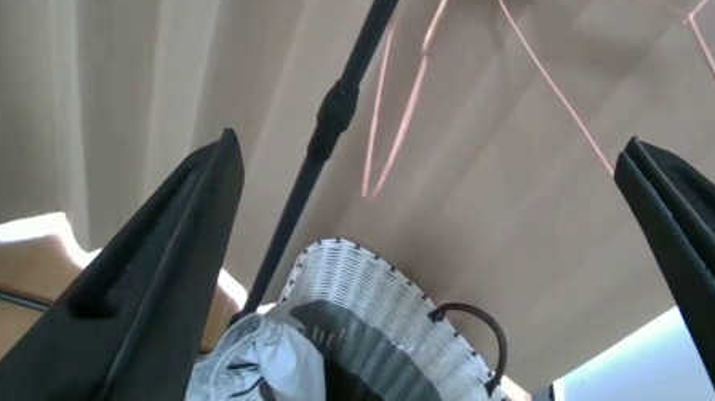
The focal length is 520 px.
Could you estimate how far pixel (458, 245) is from the camera (meters)? A rough figure will do. Answer: 0.95 m
Could you estimate how far pixel (40, 299) is from the camera (meters)? A rough figure will do. Answer: 1.07 m
Could you estimate how far pixel (277, 21) is from the camera (meters)? A rough figure will do. Answer: 0.69 m
Could you estimate how far pixel (659, 381) is from the camera (meters)? A rough figure will do. Answer: 0.99 m
Could you estimate how far pixel (16, 234) is from the camera (meters)? A rough figure will do. Answer: 1.12 m
Could you estimate how far pixel (317, 26) is from the camera (meters)? A rough figure will do. Answer: 0.68 m
How far does pixel (522, 307) lie from the point of view of this shot (meters)? A rough figure will do. Answer: 1.08 m
Not the pixel distance, the real one: how far is pixel (317, 26) from pixel (16, 234) (meters)? A rough figure will do. Answer: 0.84 m
